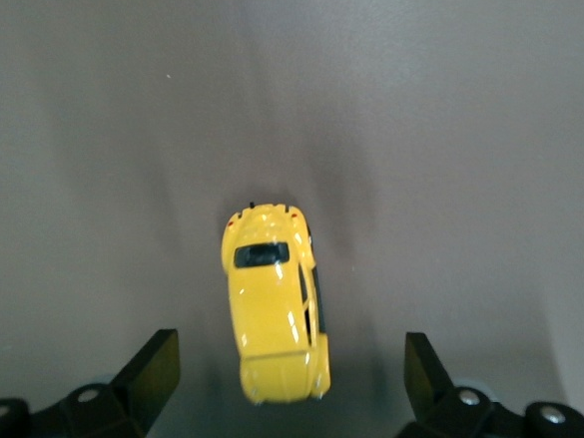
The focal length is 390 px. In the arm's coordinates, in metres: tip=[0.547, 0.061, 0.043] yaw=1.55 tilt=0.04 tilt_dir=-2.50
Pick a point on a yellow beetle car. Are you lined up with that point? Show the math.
Yellow beetle car: at (269, 262)
Going straight down, the gripper lands at: (298, 319)
Error right in the picture ≈ -0.014 m
Error up in the picture ≈ 0.028 m
Picture right, in the arm's axes = (cos(yaw), sin(yaw)) = (cos(1.55), sin(1.55)) = (0.021, 1.000)
Picture up, in the arm's axes = (-sin(yaw), cos(yaw)) = (-1.000, 0.021)
Move = error right * picture right + error up * picture up = -0.014 * (0.021, 1.000) + 0.028 * (-1.000, 0.021) = (-0.028, -0.013) m
Target = tip + move = (0.547, 0.061) + (-0.028, -0.013) = (0.519, 0.048) m
Distance to move = sqrt((-0.028)^2 + (-0.013)^2) = 0.031 m
Lined up (within 0.02 m)? 0.031 >= 0.02, so no
